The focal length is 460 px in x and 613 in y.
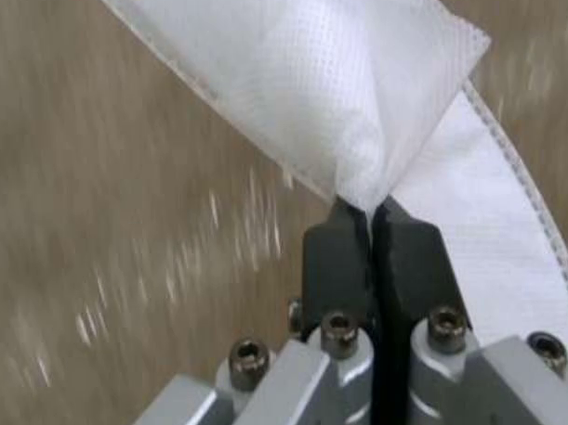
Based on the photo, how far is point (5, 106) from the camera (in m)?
0.349

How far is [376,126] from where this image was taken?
0.127 metres

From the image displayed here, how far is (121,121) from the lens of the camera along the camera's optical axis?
1.085 ft

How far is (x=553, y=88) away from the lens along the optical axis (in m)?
0.301

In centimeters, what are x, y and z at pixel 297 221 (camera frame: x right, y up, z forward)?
(0.9, -0.4, 28.5)

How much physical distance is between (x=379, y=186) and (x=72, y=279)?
0.226 m

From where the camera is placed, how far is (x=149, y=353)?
263mm

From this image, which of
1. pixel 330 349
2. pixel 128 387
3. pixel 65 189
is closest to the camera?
pixel 330 349

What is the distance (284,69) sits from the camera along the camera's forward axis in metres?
0.130

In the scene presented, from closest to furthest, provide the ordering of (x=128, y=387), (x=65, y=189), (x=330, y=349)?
1. (x=330, y=349)
2. (x=128, y=387)
3. (x=65, y=189)

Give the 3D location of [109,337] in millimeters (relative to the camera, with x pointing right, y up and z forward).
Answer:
(-100, -54, 270)

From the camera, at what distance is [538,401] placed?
0.065 m

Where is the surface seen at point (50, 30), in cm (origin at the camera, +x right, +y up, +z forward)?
(-18.4, 10.9, 37.6)

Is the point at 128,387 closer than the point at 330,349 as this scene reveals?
No

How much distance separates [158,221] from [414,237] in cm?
21.6

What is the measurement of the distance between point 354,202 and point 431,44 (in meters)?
0.046

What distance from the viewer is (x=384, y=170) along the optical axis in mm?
127

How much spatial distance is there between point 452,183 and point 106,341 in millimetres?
212

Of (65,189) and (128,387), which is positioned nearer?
(128,387)

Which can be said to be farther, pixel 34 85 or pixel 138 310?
pixel 34 85

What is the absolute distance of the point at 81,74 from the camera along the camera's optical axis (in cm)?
35.3

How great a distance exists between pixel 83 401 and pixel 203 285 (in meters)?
0.079

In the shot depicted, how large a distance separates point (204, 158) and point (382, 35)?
0.196 meters
